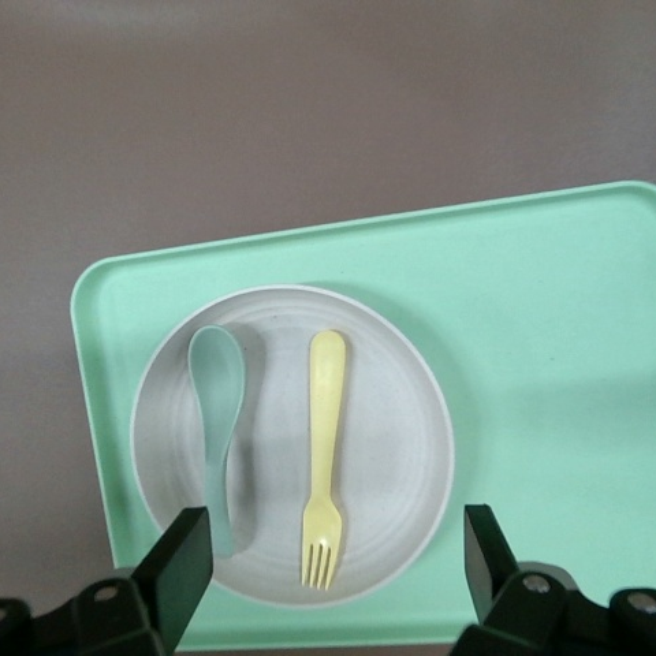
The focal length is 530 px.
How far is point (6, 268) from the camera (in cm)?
35.9
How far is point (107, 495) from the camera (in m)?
0.349
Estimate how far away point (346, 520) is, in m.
0.334
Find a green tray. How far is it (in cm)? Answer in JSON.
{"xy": [550, 306], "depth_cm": 31.1}
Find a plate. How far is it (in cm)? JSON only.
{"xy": [394, 450], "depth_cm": 32.8}
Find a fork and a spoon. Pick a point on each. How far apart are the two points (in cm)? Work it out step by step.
Fork: at (321, 520), depth ≈ 33.0 cm
Spoon: at (215, 351), depth ≈ 32.7 cm
Offset in the image plane ≈ 12.4 cm
Depth offset = 33.0 - 32.7 = 0.3 cm
Straight-line distance = √(offset in the image plane² + depth offset²) = √(12.4² + 0.3²) = 12.4 cm
